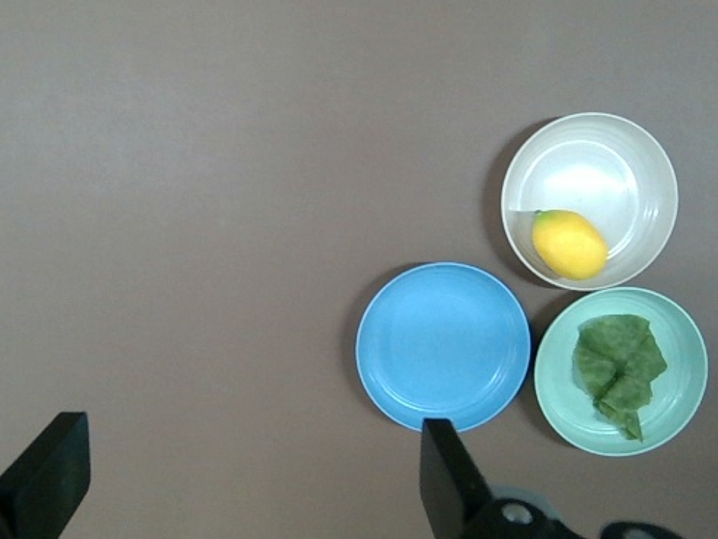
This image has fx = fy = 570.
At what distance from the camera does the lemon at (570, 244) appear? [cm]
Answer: 58.7 cm
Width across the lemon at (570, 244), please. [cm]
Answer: 6.2 cm
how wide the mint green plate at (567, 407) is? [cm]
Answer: 19.6 cm
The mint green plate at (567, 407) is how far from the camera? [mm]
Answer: 654 mm
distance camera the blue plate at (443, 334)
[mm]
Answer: 655 mm
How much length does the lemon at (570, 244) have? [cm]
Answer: 8.9 cm
